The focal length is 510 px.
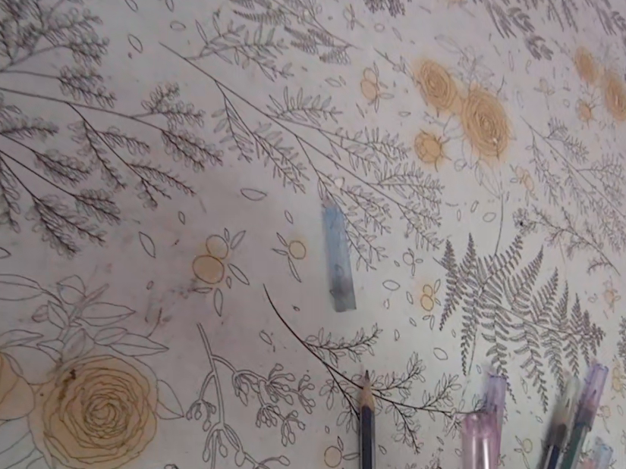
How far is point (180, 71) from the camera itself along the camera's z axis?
0.756 ft

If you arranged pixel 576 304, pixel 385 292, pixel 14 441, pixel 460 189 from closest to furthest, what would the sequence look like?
pixel 14 441 → pixel 385 292 → pixel 460 189 → pixel 576 304

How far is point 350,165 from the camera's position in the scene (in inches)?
10.19

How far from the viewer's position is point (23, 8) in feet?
0.686

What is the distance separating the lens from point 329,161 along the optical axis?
0.254 m

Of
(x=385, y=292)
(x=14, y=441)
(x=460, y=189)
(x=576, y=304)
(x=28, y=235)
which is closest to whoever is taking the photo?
(x=14, y=441)

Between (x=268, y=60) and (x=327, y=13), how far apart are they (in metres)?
0.048

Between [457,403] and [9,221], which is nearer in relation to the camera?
[9,221]

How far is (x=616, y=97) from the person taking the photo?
40.4 centimetres

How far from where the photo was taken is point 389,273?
0.253 metres

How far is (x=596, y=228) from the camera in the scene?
1.148 feet

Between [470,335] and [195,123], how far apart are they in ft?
0.546

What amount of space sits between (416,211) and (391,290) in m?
0.046

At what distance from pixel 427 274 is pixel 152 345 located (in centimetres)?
14.0

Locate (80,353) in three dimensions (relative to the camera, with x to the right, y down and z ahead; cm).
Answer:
(-7.8, 4.0, 18.2)

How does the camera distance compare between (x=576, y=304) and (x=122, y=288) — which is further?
(x=576, y=304)

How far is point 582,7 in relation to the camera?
40.8 centimetres

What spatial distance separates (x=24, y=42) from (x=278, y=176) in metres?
0.097

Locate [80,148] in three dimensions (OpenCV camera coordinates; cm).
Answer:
(-8.1, -2.6, 20.3)

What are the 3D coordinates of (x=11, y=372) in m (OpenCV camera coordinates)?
(-0.095, 0.043, 0.172)

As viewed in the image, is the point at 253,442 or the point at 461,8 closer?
the point at 253,442

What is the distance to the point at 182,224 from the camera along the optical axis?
21.2 cm

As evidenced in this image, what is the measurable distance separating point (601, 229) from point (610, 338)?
75 mm
